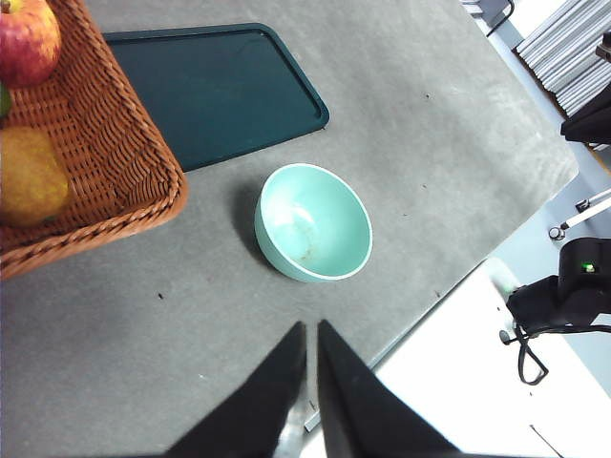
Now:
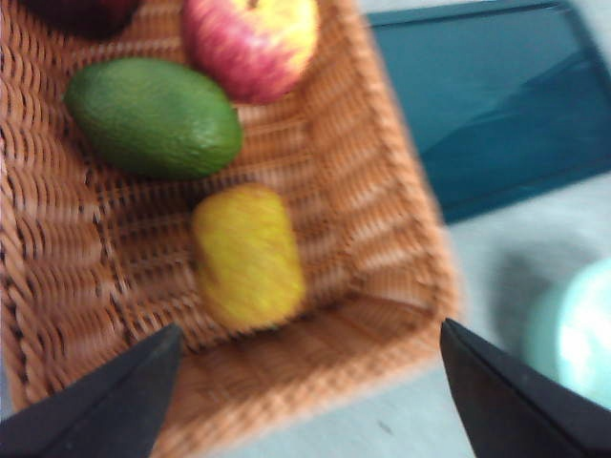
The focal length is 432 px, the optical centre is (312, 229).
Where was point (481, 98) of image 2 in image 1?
[211, 88]
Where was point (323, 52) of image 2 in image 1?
[72, 46]
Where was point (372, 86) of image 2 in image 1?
[109, 64]
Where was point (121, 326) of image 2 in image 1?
out of view
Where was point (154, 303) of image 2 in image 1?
out of view
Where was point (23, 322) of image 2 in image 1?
out of view
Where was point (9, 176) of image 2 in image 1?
out of view
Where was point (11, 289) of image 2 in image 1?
out of view
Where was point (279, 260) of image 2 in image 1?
[48, 168]
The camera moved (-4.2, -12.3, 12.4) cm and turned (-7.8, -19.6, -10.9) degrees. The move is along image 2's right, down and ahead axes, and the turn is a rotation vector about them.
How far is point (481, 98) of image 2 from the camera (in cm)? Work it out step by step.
In image 1: (211, 88)
Lens distortion: small
Without the rotation = (211, 88) rotated by (7.8, 19.6, 10.9) degrees = (394, 18)
Parallax in x = 394 - 481 = -87 px
Pixels from centre = 394 - 312 = 82 px
Depth = (focal length * move right - pixels from centre * move ahead) / parallax = (432 * (-4.2) - 82 * 12.4) / (-87) = (-1814.4 - 1016.8) / (-87) = -2831.2 / (-87) = 32.5 cm
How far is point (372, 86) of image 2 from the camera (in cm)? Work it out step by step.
In image 1: (109, 64)
Lens distortion: small
Without the rotation = (109, 64) rotated by (7.8, 19.6, 10.9) degrees = (300, -12)
Parallax in y = -12 - 86 = -98 px
Pixels from centre = -12 - 229 = -241 px
Depth = (focal length * move down - pixels from centre * move ahead) / parallax = (432 * (-12.3) - (-241) * 12.4) / (-98) = (-5313.6 - (-2988.4)) / (-98) = -2325.2 / (-98) = 23.7 cm
